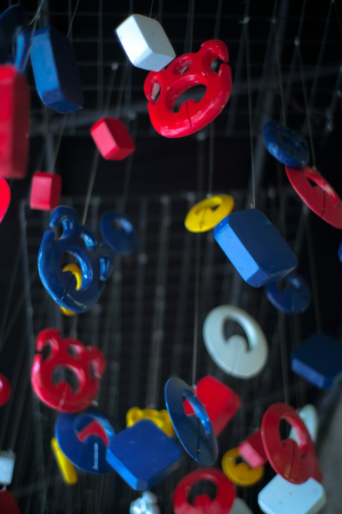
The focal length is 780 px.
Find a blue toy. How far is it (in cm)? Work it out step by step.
Pixel: (85, 257)
Edge pixels: (62, 205), (82, 312)
Size in pixels = sqrt((82 - 62)**2 + (312 - 205)**2) = 109 px
True size ~ 11.1 cm
Distance = focal length * true size / size in pixels = 780 * 11.1 / 109 = 79.4 cm
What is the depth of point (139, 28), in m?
0.724
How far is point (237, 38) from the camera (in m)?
1.061
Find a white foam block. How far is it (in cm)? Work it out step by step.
Pixel: (145, 43)
Edge pixels: (125, 19), (166, 65)
Size in pixels = sqrt((166 - 125)**2 + (65 - 19)**2) = 62 px
True size ~ 5.7 cm
Distance = focal length * true size / size in pixels = 780 * 5.7 / 62 = 71.7 cm
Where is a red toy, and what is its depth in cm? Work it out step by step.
Pixel: (181, 84)
Edge pixels: (155, 128), (226, 48)
Size in pixels = sqrt((226 - 155)**2 + (128 - 48)**2) = 107 px
True size ~ 10.2 cm
Distance = focal length * true size / size in pixels = 780 * 10.2 / 107 = 74.4 cm
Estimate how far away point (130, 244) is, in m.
1.067
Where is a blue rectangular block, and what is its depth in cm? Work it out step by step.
Pixel: (56, 71)
Edge pixels: (43, 27), (68, 112)
Size in pixels = sqrt((68 - 43)**2 + (112 - 27)**2) = 89 px
True size ~ 8.2 cm
Distance = focal length * true size / size in pixels = 780 * 8.2 / 89 = 71.9 cm
